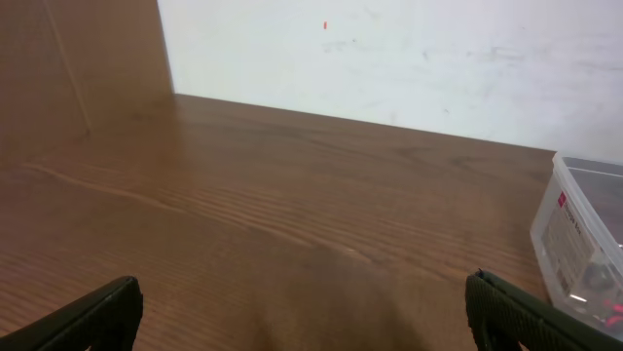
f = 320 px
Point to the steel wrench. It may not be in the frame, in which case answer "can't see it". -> can't see it
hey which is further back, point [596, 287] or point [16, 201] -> point [16, 201]
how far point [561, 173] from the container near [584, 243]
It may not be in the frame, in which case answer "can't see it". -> 2.8 inches
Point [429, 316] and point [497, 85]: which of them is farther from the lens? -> point [497, 85]
